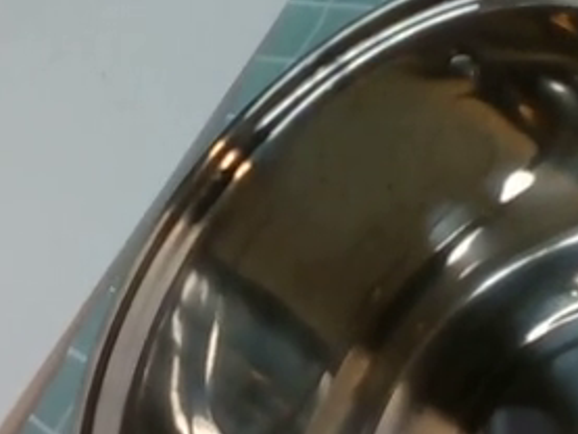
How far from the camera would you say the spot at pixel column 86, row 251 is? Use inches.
28.9 in
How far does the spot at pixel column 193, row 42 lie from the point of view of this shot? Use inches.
31.0 in
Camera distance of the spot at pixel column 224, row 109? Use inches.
28.3 in
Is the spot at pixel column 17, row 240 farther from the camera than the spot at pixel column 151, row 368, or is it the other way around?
The spot at pixel column 17, row 240
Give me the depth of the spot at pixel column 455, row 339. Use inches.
18.9 in
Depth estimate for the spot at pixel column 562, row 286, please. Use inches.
18.3 in
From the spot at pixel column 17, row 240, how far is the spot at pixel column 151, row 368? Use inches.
15.0 in
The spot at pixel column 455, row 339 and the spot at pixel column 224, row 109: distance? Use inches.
11.0 in
